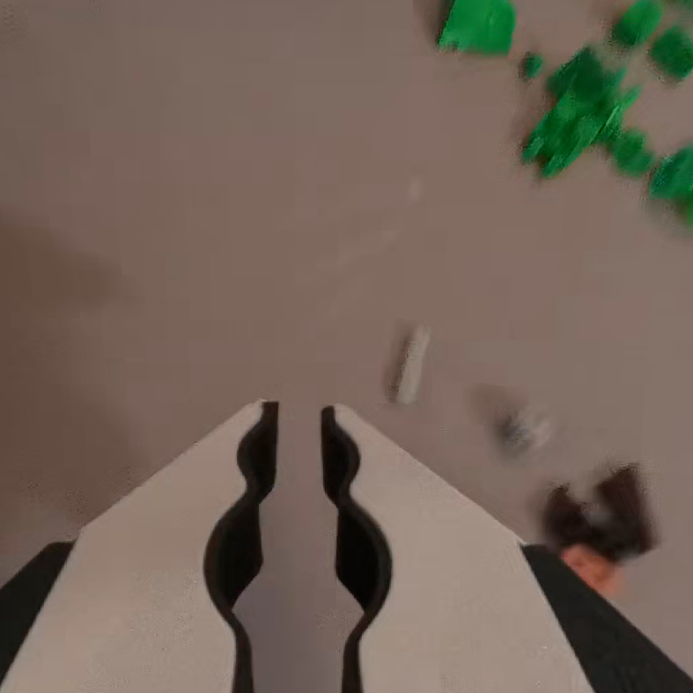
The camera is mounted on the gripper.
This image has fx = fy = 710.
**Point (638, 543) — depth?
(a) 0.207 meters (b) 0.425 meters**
(a)

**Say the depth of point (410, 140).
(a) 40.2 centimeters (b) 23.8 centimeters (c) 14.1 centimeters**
(b)

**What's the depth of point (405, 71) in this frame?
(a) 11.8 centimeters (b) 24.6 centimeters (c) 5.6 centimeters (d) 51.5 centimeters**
(b)

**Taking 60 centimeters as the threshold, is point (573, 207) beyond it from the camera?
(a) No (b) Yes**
(a)

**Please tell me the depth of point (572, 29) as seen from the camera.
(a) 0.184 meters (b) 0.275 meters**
(b)

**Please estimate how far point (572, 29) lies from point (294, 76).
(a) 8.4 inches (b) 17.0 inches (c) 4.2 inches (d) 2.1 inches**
(c)

